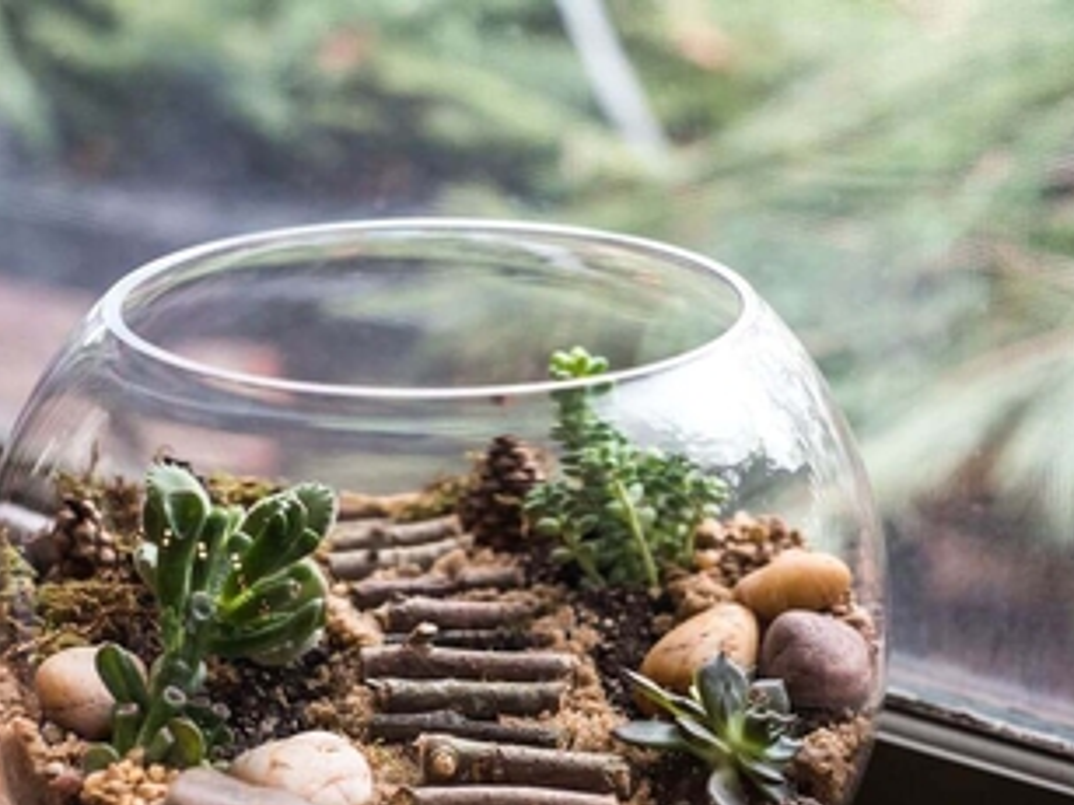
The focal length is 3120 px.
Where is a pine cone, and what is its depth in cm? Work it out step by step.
Position in the image: (502, 495)
Edges: (484, 544), (516, 439)
Apparent span = √((516 − 484)² + (544 − 439)²) = 110 px
Physical span ≈ 2.6 cm
Depth = focal length × physical span / apparent span = 3120 × 2.6 / 110 = 73.7 cm
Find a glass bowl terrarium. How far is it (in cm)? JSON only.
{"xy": [432, 635], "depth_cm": 68.9}
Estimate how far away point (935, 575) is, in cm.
80.9
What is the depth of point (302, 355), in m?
0.843
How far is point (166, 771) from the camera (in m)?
0.662
